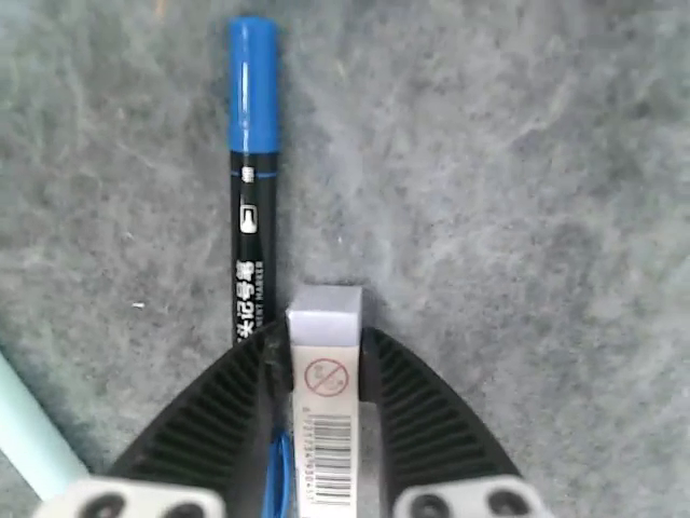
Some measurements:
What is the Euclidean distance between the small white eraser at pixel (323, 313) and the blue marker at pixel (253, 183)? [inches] 1.3 in
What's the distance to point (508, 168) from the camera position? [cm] 11.6 cm
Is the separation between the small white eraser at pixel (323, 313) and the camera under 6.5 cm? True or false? False
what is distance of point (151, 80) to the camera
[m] 0.106 m
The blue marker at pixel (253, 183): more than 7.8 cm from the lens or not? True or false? True
